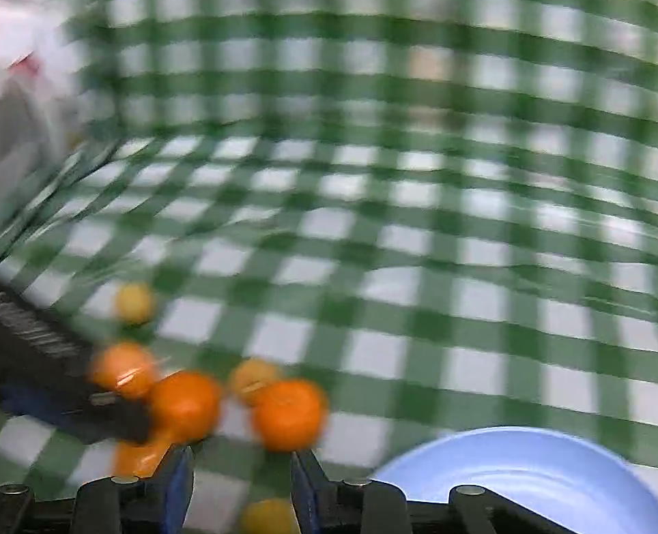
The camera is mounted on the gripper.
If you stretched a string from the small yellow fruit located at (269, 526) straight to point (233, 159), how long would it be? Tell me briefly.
About 36.2 centimetres apart.
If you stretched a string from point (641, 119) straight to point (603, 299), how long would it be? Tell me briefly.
About 20.8 centimetres apart.
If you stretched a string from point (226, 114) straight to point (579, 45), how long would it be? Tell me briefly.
About 35.6 centimetres apart.
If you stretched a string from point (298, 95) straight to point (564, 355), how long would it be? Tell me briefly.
About 33.9 centimetres apart.
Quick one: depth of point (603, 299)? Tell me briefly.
Depth: 33.1 centimetres.
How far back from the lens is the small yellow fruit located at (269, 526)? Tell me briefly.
The depth is 20.3 centimetres.
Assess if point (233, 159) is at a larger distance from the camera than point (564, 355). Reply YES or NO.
YES.
